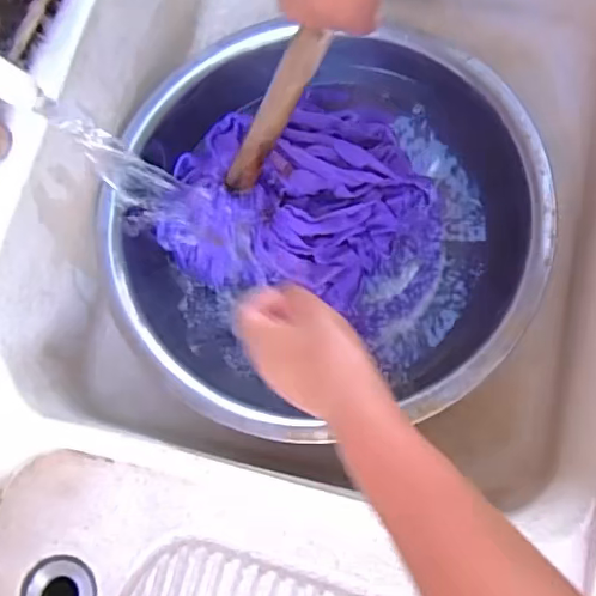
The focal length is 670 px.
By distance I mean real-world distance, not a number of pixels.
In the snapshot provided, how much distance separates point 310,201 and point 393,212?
0.09m

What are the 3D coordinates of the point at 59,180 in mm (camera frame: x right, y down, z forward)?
(-207, -104, 593)

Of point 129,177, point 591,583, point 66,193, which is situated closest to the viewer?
point 591,583

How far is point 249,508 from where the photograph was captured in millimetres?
561

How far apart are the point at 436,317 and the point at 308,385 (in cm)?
29.9

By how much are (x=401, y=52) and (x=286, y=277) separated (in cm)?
25.8

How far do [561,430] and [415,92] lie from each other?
1.241 feet

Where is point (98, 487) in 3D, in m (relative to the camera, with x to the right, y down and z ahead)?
(-0.171, 0.163, 0.606)

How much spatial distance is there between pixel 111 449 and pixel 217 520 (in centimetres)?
10.4

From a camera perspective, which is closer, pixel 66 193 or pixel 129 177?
pixel 129 177

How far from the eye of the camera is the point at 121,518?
0.59m

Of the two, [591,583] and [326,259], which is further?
[326,259]

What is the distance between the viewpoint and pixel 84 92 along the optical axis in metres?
0.60

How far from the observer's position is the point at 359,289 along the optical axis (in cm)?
67.5

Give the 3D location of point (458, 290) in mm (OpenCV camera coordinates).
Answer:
(165, -8, 671)

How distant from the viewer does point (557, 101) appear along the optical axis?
690 millimetres

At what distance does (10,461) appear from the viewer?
586 mm

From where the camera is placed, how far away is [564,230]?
69.3 centimetres

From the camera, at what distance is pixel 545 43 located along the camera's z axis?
2.247 ft

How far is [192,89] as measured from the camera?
661 millimetres

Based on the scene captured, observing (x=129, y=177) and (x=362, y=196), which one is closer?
(x=129, y=177)

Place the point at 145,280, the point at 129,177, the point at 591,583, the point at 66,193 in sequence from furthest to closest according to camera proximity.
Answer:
the point at 145,280 > the point at 66,193 > the point at 129,177 > the point at 591,583

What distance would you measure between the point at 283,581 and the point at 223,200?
33.3cm
